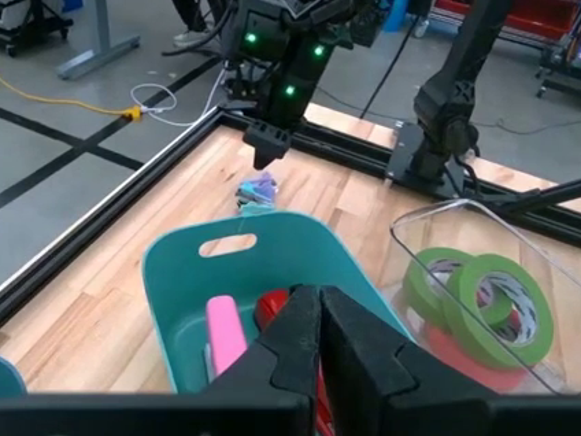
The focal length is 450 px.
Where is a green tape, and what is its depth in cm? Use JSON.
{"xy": [488, 266], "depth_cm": 48.4}
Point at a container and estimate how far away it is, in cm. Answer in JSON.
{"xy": [561, 364], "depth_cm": 51.7}
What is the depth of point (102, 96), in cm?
248.9
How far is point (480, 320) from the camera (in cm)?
42.7
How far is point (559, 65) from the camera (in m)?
3.656
